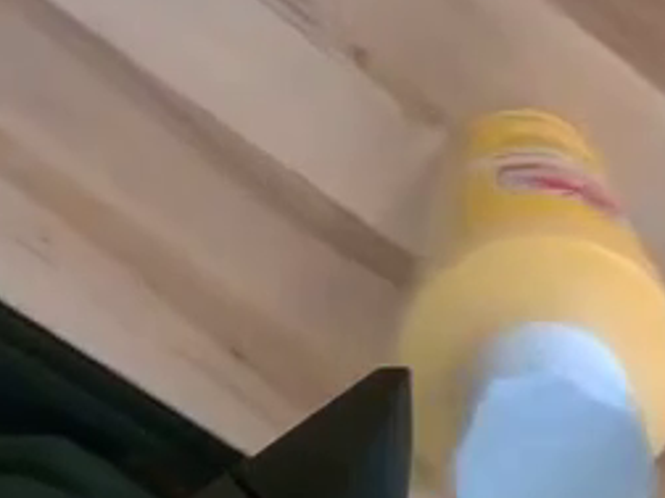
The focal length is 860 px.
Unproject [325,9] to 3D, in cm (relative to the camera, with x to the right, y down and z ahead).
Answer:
(-0.1, -7.1, 25.7)

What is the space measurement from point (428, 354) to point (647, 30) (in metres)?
0.159

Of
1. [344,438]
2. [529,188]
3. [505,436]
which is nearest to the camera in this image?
[344,438]

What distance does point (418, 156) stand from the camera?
26.6cm

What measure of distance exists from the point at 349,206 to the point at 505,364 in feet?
0.553

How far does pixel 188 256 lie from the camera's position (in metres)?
0.290

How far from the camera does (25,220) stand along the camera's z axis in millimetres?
297

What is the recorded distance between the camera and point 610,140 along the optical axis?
0.252 metres

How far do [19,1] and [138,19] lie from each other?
0.035m

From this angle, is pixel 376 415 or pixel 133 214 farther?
pixel 133 214

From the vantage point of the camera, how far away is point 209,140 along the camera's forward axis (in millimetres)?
277

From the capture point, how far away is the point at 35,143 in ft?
0.944

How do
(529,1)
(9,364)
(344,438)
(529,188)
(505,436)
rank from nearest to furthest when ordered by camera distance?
(344,438) → (505,436) → (529,188) → (529,1) → (9,364)

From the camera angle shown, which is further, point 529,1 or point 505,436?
point 529,1

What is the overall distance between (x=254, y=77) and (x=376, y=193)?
5.1 centimetres

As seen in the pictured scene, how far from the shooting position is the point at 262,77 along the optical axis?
267mm

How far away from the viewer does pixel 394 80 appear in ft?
0.852

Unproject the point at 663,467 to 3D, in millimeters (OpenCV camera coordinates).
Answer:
(115, 77, 283)

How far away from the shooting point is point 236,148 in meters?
0.276

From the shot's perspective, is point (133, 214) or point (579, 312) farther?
point (133, 214)

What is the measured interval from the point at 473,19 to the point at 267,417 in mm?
151

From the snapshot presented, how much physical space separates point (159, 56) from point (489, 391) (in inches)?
7.67

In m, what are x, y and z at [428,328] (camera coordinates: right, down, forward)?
(0.015, 0.012, 0.129)
